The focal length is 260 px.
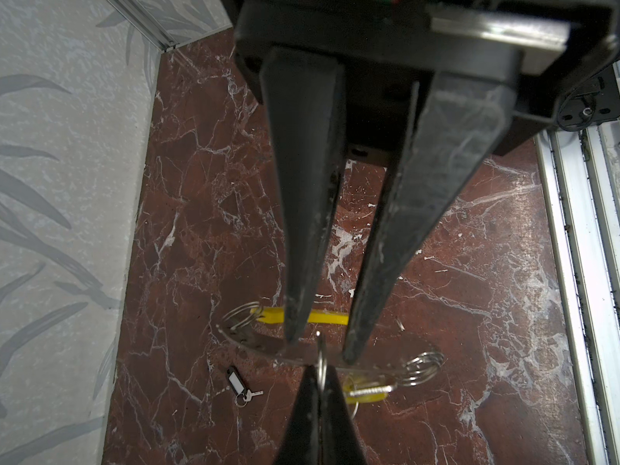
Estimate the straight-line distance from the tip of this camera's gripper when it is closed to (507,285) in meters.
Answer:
0.31

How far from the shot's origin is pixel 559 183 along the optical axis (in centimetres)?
30.5

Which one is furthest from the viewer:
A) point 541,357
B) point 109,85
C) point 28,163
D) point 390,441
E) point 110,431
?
point 109,85

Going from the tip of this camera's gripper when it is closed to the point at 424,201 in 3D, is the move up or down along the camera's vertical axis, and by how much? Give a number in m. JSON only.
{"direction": "up", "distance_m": 0.058}

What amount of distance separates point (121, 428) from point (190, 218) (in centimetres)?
36.9

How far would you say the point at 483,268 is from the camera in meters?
0.32

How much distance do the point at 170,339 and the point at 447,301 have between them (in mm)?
461

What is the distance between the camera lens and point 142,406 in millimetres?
475

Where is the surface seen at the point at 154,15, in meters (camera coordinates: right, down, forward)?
(-0.367, -0.481, 0.635)

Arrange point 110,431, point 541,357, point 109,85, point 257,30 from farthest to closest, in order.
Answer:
point 109,85, point 110,431, point 541,357, point 257,30

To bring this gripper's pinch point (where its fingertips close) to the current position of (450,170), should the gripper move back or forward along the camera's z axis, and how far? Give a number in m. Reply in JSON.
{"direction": "back", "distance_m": 0.032}

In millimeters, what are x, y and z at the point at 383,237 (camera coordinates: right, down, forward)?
(20, 1, 70)

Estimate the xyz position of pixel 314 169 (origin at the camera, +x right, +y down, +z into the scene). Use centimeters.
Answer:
(0.1, -1.6, 7.0)

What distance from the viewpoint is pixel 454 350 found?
312mm

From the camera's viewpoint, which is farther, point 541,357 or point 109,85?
point 109,85

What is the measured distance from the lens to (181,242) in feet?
1.68

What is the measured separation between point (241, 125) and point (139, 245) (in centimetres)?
31.2

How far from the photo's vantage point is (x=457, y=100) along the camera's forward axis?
59 mm

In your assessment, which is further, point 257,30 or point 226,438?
point 226,438

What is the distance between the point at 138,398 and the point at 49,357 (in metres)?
0.16

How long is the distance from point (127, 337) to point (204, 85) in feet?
1.65

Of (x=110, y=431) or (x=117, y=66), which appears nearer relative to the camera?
(x=110, y=431)

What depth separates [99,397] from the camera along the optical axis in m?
0.53

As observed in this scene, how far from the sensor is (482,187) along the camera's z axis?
0.33 meters

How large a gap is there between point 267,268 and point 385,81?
15.17 inches

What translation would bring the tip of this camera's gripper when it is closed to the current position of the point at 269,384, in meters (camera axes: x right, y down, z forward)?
(-0.063, 0.161, 0.300)

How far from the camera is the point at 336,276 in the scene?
385mm
